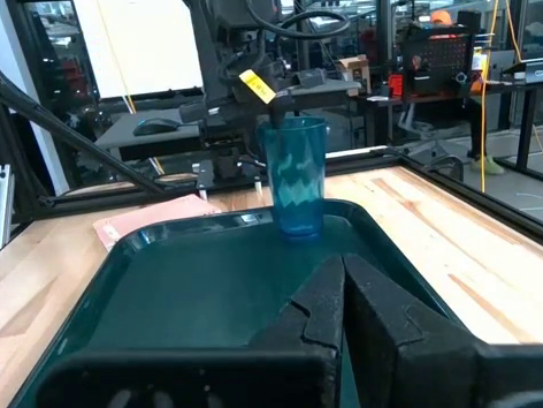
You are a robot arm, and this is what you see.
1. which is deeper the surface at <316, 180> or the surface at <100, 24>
the surface at <100, 24>
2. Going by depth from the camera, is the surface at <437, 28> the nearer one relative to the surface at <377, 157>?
no
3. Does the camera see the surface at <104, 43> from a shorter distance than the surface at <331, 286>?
no
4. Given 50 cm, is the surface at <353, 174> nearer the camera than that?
no
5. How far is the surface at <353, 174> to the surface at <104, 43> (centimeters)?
253 cm
